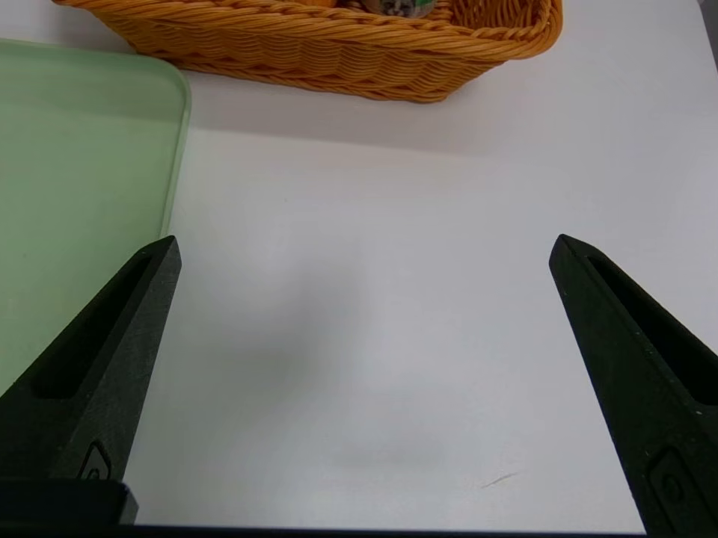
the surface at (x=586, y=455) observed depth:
28.4 centimetres.
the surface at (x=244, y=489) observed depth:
24.5 centimetres.
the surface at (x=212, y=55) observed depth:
30.8 centimetres.
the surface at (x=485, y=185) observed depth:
33.8 centimetres.
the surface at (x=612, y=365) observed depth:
9.4 centimetres.
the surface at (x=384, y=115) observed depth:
34.6 centimetres.
